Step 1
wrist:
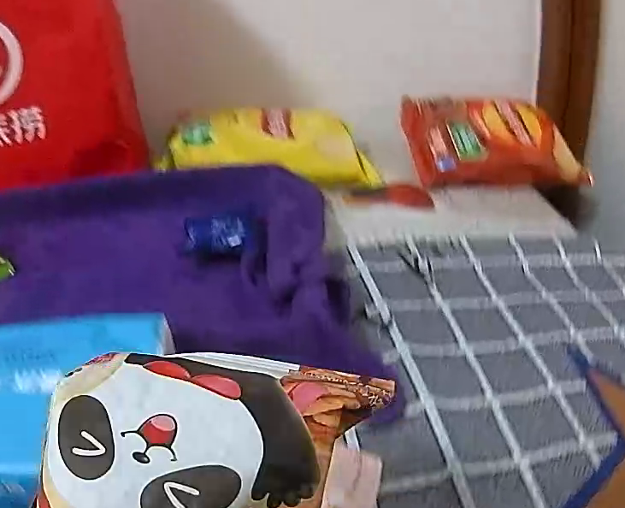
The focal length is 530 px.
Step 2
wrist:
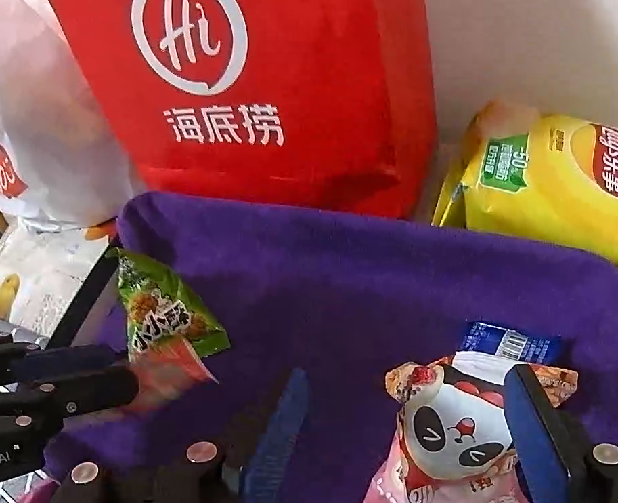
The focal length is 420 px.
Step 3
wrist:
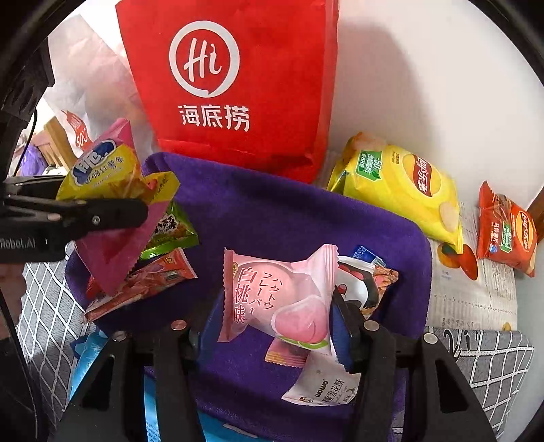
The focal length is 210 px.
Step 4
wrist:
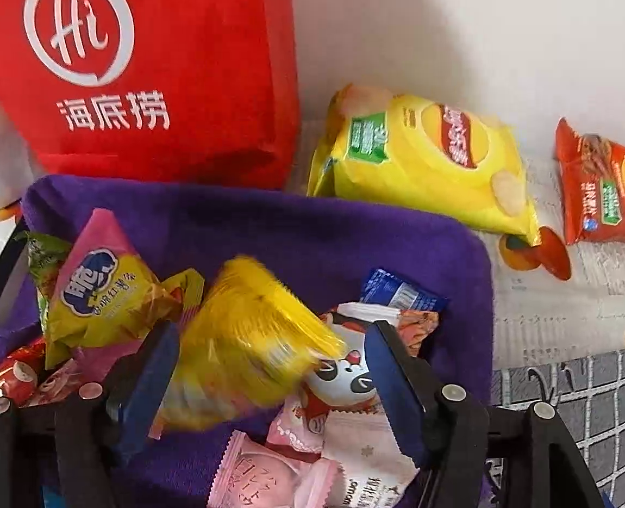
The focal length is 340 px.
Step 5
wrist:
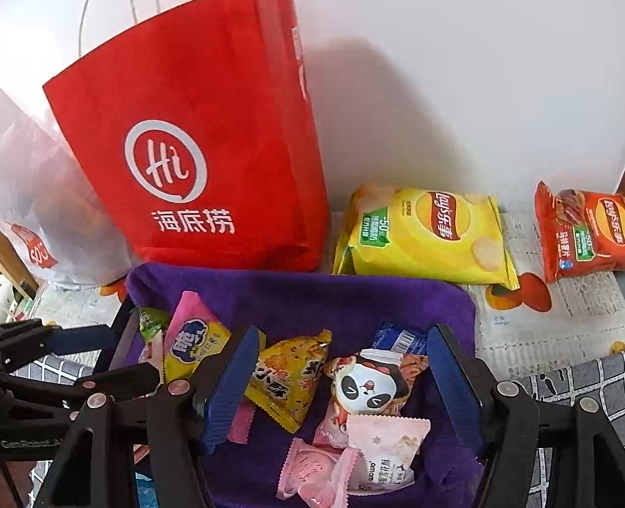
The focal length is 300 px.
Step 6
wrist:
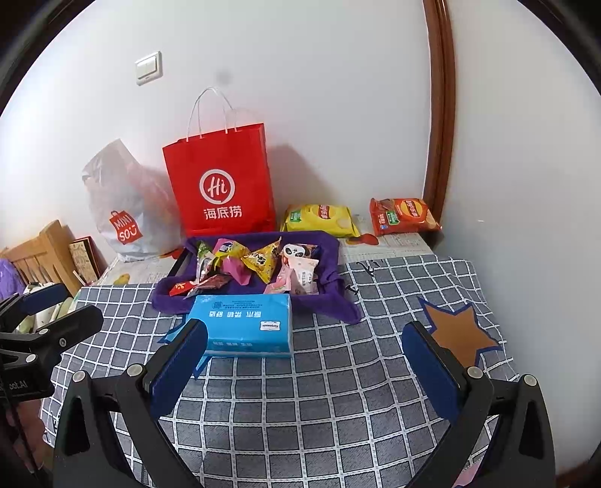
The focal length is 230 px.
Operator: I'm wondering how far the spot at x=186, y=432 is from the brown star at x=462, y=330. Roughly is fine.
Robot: 45 cm.
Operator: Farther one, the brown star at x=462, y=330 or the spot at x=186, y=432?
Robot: The brown star at x=462, y=330.
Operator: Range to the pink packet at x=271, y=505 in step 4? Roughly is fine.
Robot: 12 cm.
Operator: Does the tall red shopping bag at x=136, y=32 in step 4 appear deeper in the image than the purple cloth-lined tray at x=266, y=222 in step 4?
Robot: Nope.
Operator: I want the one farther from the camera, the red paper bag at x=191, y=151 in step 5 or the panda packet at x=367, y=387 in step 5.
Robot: The red paper bag.
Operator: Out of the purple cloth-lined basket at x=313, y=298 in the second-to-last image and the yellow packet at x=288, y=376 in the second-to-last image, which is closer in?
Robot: The yellow packet.
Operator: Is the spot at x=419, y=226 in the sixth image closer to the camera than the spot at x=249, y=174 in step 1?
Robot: Nope.
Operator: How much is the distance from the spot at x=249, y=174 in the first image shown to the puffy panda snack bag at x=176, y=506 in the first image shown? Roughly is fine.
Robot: 35 cm.
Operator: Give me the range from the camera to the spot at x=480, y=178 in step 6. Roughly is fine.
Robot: 41 cm.
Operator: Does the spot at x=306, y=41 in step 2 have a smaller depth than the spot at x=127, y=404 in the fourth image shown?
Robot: Nope.
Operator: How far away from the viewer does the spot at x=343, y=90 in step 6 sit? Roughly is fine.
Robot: 47 cm.
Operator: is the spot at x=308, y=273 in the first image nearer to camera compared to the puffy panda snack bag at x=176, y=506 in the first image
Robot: Nope.
